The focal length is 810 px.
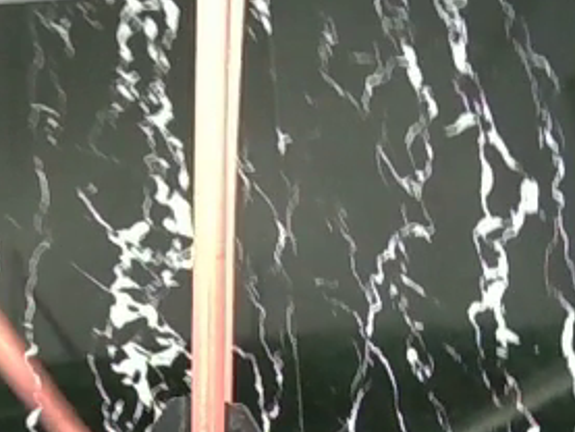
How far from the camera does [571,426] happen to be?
0.46 m

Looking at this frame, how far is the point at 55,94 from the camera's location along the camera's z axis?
1.810ft

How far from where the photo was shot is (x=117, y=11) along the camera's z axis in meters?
0.58

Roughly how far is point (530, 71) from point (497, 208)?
0.347 ft

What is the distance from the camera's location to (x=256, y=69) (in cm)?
56.3

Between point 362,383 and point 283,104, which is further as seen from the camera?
point 283,104

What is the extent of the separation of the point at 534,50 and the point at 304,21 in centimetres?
15.7

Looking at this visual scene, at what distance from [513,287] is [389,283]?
75 millimetres

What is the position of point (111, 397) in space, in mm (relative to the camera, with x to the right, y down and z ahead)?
(-104, 107, 462)

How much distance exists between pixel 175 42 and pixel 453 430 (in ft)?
1.04

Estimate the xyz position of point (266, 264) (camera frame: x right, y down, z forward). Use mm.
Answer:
(-13, 31, 502)

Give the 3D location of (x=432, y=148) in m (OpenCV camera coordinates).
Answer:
(0.093, -0.042, 0.540)

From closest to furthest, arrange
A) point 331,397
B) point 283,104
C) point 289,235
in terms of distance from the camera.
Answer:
point 331,397 < point 289,235 < point 283,104

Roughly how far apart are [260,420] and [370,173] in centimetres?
17.5

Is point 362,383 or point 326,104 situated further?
point 326,104

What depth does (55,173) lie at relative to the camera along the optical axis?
526 mm

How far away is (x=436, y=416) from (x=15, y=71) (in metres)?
0.36

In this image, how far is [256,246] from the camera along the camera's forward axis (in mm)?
507

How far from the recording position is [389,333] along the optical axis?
485mm

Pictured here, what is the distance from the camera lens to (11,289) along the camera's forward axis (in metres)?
0.49

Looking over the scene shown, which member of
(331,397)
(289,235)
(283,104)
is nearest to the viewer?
(331,397)

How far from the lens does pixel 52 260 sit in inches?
19.66
